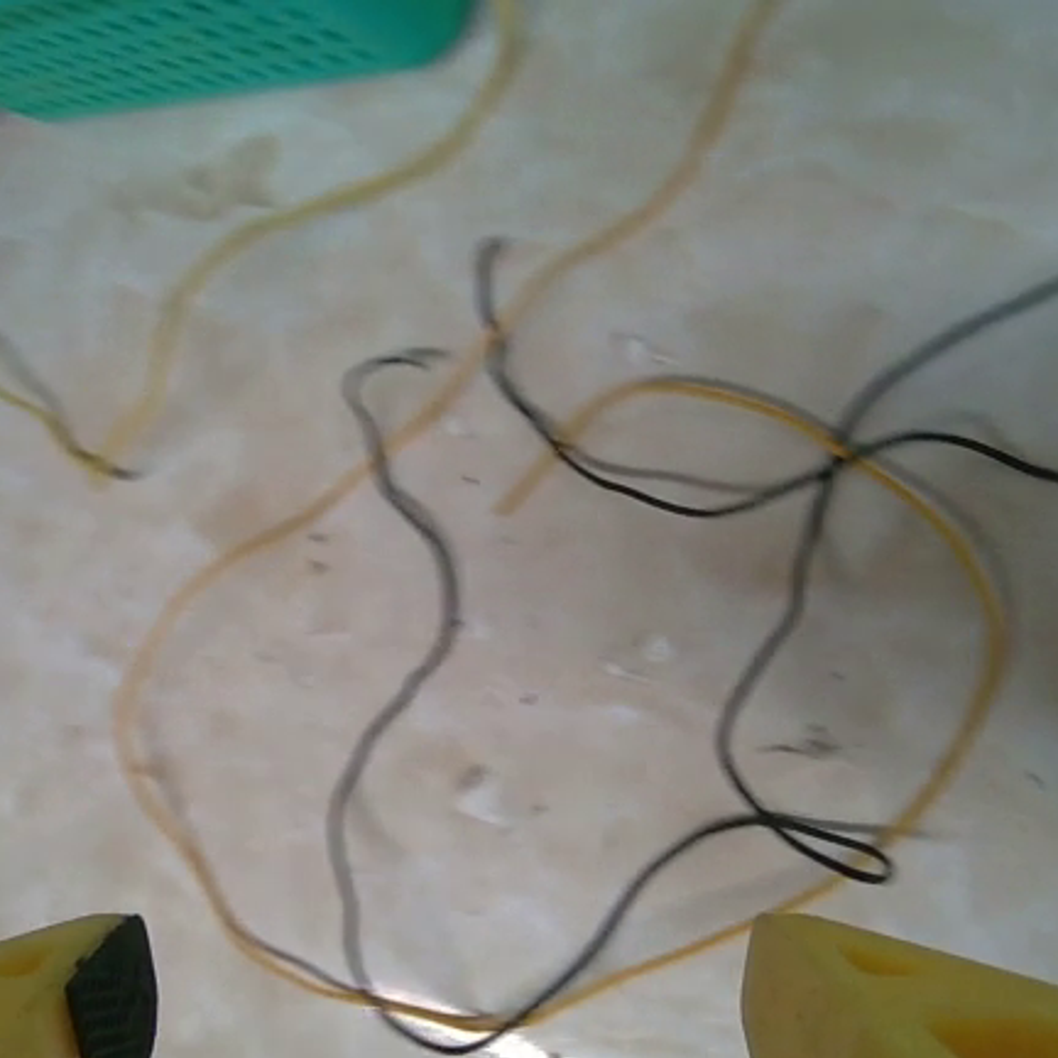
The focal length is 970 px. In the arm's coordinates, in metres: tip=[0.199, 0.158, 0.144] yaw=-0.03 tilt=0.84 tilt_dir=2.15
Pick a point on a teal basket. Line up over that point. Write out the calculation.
Teal basket: at (40, 60)
Going straight down, the gripper lands at: (774, 875)
Offset right in the picture ≈ -0.181 m
Offset up in the picture ≈ 0.233 m
Picture right, in the arm's axes = (cos(yaw), sin(yaw)) = (cos(-0.03), sin(-0.03)) = (1.000, -0.030)
Picture up, in the arm's axes = (-sin(yaw), cos(yaw)) = (0.030, 1.000)
Move = offset right * picture right + offset up * picture up = -0.181 * (1.000, -0.030) + 0.233 * (0.030, 1.000) = (-0.174, 0.238) m
Target = tip + move = (0.199, 0.158) + (-0.174, 0.238) = (0.025, 0.396) m
Distance to move = sqrt((-0.174)^2 + 0.238^2) = 0.295 m
Lined up before moving (within 0.02 m)? 0.295 >= 0.02, so no
